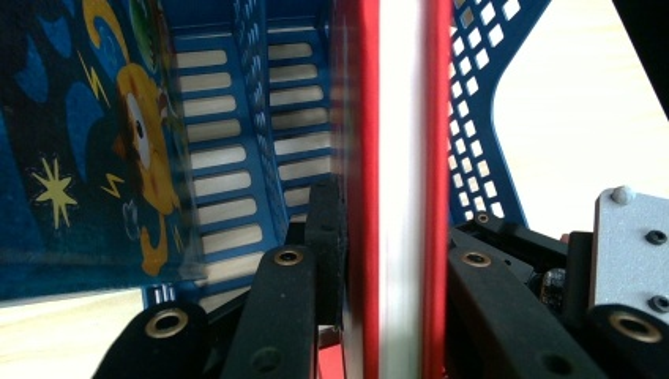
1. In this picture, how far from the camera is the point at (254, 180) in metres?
0.292
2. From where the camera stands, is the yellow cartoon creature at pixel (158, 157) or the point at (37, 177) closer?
point at (37, 177)
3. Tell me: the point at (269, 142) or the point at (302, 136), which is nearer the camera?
point at (269, 142)
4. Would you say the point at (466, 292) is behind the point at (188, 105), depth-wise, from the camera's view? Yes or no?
no
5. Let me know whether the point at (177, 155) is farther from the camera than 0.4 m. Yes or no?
no
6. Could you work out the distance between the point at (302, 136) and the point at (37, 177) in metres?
0.242
